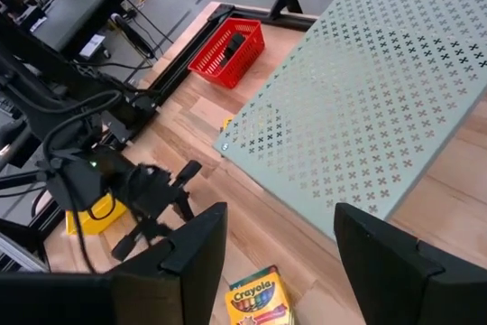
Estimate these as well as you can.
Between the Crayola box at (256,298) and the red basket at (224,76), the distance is 41.7 cm.
